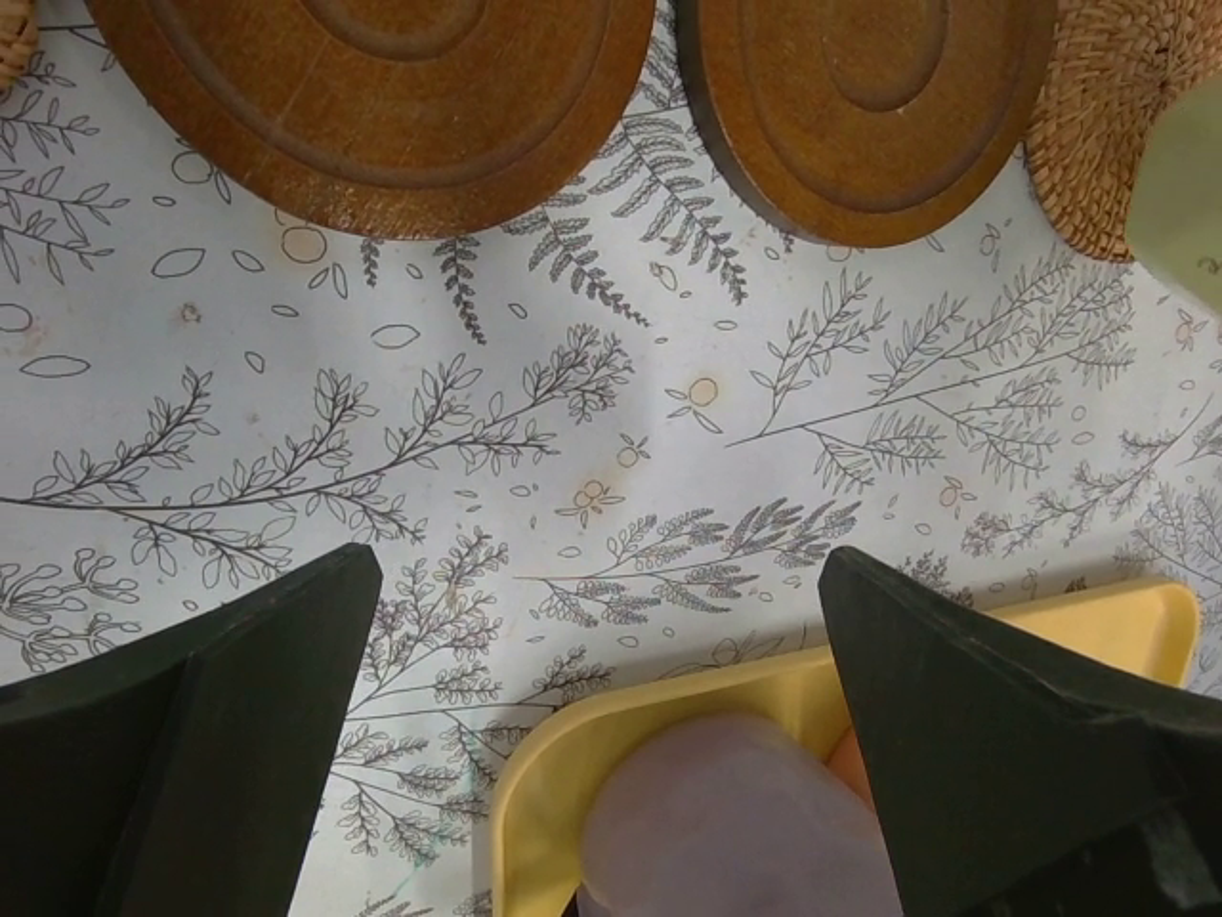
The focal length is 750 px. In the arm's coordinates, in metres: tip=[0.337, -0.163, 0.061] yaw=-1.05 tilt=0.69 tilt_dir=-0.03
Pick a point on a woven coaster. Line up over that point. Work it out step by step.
Woven coaster: at (1127, 56)
Where the gripper would land: (522, 487)
Error right in the image ≈ 0.185 m
Error up in the image ≈ 0.115 m
Image right, in the arm's axes = (cos(yaw), sin(yaw)) = (cos(-1.05), sin(-1.05)) = (0.498, -0.867)
Image up, in the arm's axes = (-sin(yaw), cos(yaw)) = (0.867, 0.498)
Move = error right × image right + error up × image up = 0.185 × (0.498, -0.867) + 0.115 × (0.867, 0.498) = (0.192, -0.103) m
Target = tip + move = (0.337, -0.163) + (0.192, -0.103) = (0.529, -0.266) m
Length of the move = √(0.192² + (-0.103)²) = 0.218 m
Lined up before the move (within 0.02 m)? 0.218 ≥ 0.02, so no
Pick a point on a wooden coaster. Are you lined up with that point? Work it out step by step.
Wooden coaster: at (392, 119)
Where the gripper would land: (522, 487)
Error right in the image ≈ -0.028 m
Error up in the image ≈ 0.085 m
Image right, in the arm's axes = (cos(yaw), sin(yaw)) = (cos(-1.05), sin(-1.05)) = (0.498, -0.867)
Image up, in the arm's axes = (-sin(yaw), cos(yaw)) = (0.867, 0.498)
Move = error right × image right + error up × image up = -0.028 × (0.498, -0.867) + 0.085 × (0.867, 0.498) = (0.060, 0.067) m
Target = tip + move = (0.337, -0.163) + (0.060, 0.067) = (0.397, -0.096) m
Length of the move = √(0.060² + 0.067²) = 0.090 m
Lined up (within 0.02 m)? 0.090 ≥ 0.02, so no
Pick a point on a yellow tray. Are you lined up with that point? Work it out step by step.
Yellow tray: at (1138, 625)
Where the gripper would land: (522, 487)
Error right in the image ≈ 0.268 m
Error up in the image ≈ -0.095 m
Image right, in the arm's axes = (cos(yaw), sin(yaw)) = (cos(-1.05), sin(-1.05)) = (0.498, -0.867)
Image up, in the arm's axes = (-sin(yaw), cos(yaw)) = (0.867, 0.498)
Move = error right × image right + error up × image up = 0.268 × (0.498, -0.867) + (-0.095) × (0.867, 0.498) = (0.051, -0.280) m
Target = tip + move = (0.337, -0.163) + (0.051, -0.280) = (0.388, -0.443) m
Length of the move = √(0.051² + (-0.280)²) = 0.285 m
Lined up (within 0.02 m)? 0.285 ≥ 0.02, so no
